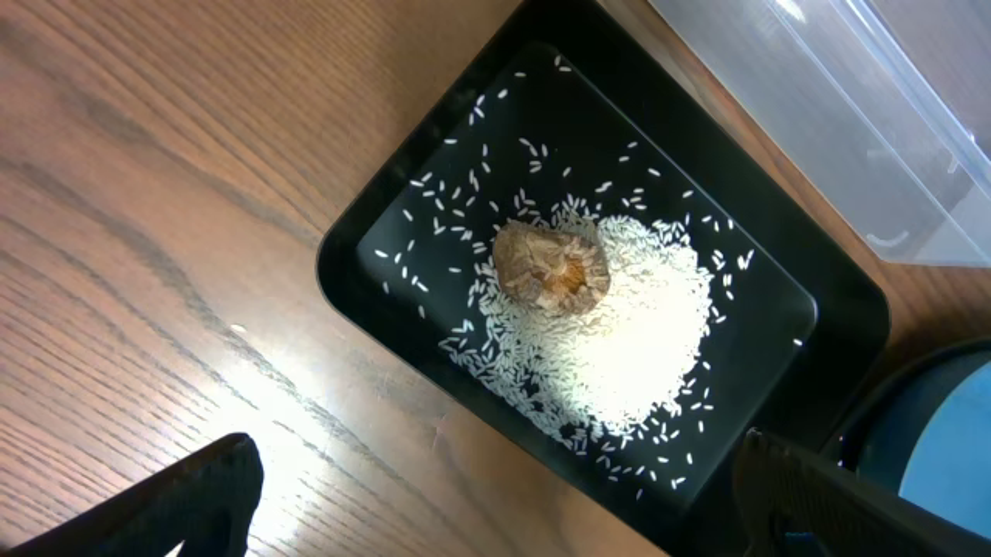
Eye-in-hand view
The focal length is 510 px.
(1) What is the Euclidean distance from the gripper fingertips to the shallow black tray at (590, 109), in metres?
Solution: 0.227m
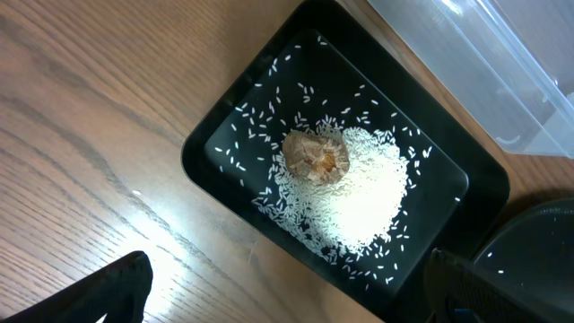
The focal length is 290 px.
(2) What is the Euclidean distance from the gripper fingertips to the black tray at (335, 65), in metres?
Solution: 0.231m
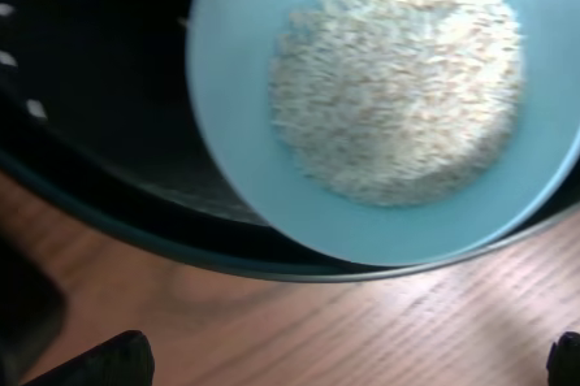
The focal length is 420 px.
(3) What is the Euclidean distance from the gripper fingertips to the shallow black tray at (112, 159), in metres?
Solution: 0.135m
